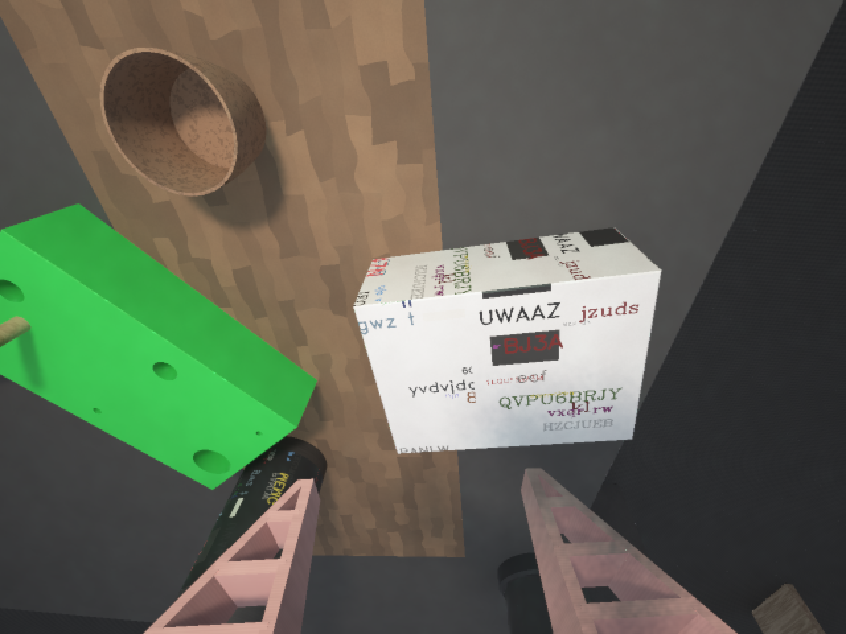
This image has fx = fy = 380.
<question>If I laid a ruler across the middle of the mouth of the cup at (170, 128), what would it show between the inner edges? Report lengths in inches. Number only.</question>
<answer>2.2</answer>
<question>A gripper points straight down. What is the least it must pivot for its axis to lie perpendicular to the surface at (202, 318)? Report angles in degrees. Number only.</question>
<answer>90</answer>
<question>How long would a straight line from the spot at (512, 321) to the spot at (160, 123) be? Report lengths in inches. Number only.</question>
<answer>8.3</answer>
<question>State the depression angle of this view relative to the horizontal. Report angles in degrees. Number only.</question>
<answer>58</answer>
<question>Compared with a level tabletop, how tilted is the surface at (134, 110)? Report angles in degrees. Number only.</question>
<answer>85</answer>
